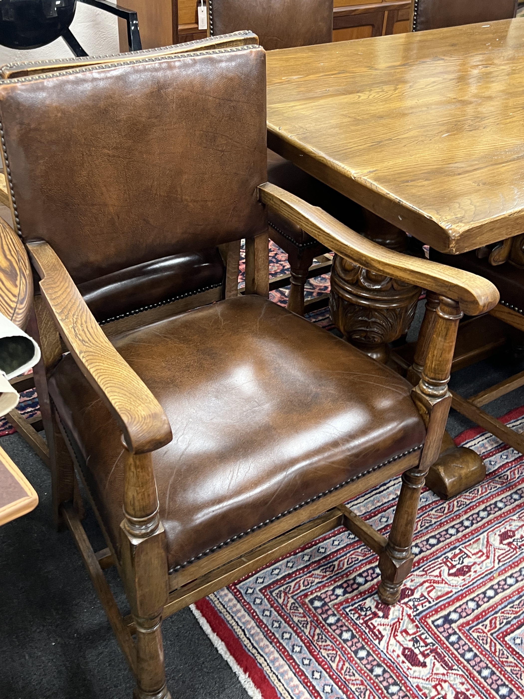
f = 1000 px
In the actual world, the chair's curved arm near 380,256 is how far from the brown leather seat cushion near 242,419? Approx. 1.1 feet.
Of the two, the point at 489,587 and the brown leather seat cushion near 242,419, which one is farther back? The point at 489,587.
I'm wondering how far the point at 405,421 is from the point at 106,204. Approx. 2.0 feet.
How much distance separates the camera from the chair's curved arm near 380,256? Approx. 5.3 feet.
